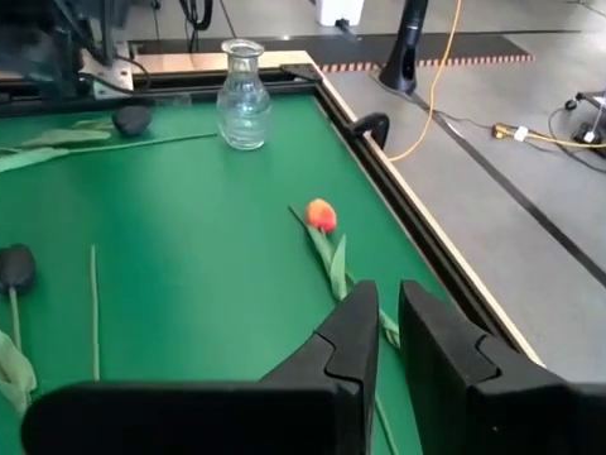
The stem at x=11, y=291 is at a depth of 13.8 in.
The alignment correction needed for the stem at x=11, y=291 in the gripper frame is 12.0 in left and 4.6 in down.
